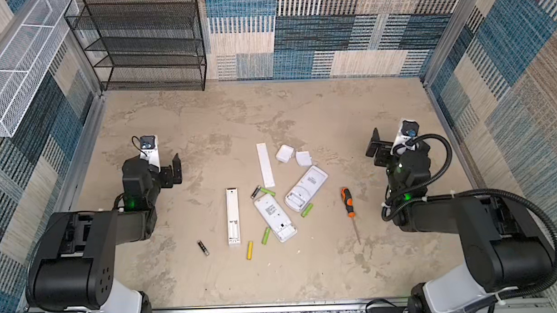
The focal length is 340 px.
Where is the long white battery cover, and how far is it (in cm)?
(263, 151), 105.2 cm
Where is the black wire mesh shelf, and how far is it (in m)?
(130, 37), 1.122 m
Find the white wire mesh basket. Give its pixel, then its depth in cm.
(7, 86), 75.0 cm
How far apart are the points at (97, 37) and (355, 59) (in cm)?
87.0
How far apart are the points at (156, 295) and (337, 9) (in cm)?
93.7
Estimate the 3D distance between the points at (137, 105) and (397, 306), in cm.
93.7
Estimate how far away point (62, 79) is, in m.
1.051
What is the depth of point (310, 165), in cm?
101.0
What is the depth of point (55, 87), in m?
1.007
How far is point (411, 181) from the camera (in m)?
0.713
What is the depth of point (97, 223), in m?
0.492
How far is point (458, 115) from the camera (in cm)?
112.7
